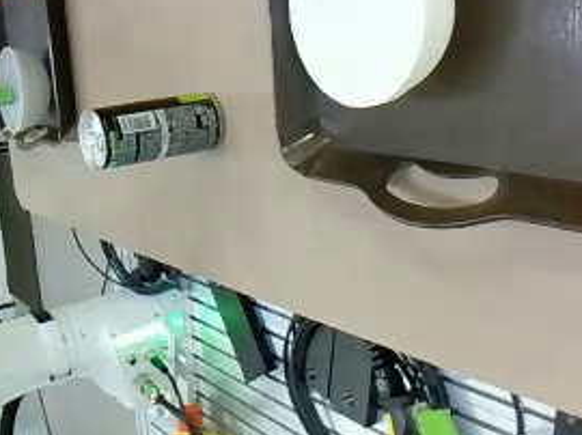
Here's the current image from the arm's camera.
> From this photo, how wide is the can at <136, 132>, in centimeters? Leave out the unit.
4.8
> Report the longest visible dimension of the can at <136, 132>. [centimeters] Leave out the unit.
12.3
